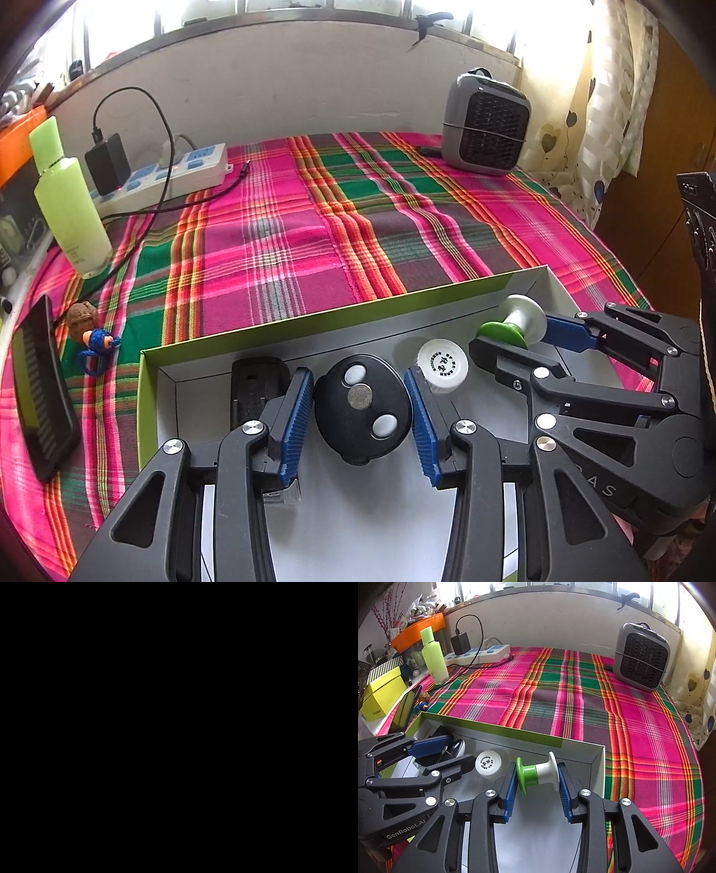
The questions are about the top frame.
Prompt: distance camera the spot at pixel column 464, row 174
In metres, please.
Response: 0.303

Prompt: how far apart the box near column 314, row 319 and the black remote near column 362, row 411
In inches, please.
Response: 1.7

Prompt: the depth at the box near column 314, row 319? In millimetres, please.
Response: 118

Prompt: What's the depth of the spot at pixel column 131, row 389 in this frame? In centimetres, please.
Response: 11.4

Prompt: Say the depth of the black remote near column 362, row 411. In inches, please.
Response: 3.9

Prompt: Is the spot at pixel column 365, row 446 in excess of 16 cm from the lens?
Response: no

